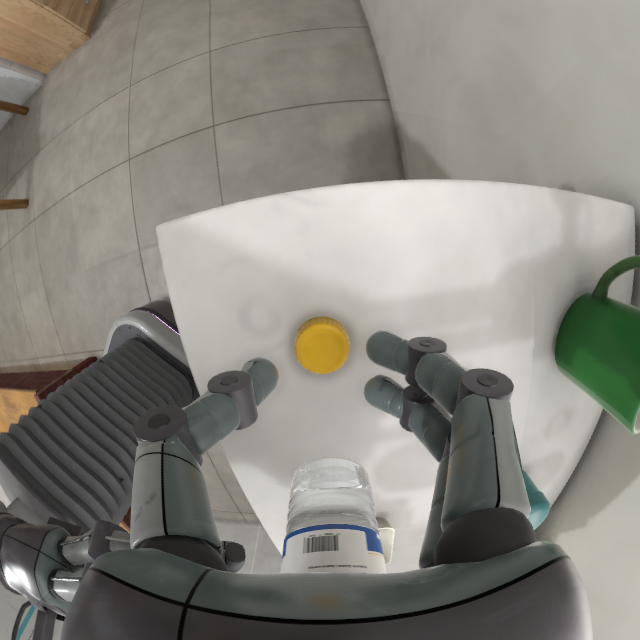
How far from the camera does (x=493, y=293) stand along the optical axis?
0.151 m

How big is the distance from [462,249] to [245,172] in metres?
0.906

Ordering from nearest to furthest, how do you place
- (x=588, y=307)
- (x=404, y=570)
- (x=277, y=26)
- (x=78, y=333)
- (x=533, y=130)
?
(x=588, y=307)
(x=533, y=130)
(x=404, y=570)
(x=277, y=26)
(x=78, y=333)

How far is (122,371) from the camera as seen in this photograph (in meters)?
0.600

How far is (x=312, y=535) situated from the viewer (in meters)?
0.123

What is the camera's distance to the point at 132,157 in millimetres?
790

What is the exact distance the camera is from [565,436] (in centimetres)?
19.7

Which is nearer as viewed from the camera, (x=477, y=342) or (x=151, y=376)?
(x=477, y=342)

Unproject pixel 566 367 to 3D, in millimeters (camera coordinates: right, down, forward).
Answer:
(190, 37, 147)

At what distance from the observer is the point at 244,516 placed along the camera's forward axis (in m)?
1.402

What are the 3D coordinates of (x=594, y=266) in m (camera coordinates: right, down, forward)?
(0.229, -0.045, 0.142)

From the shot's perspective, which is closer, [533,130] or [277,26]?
[533,130]

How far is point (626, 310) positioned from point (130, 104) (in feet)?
4.945

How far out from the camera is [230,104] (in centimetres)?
74.7

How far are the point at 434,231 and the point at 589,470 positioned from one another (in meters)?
0.392

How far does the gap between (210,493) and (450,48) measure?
6.966 feet

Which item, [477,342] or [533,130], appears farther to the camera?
[533,130]

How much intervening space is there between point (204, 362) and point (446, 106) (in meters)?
0.672

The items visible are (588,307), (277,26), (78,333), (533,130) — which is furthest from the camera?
(78,333)

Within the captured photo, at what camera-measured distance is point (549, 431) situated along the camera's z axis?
0.192 meters

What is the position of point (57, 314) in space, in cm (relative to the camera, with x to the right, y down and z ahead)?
(-142.9, -3.0, 99.4)

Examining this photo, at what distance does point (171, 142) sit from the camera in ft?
2.570

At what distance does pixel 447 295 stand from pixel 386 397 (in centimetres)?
7.8
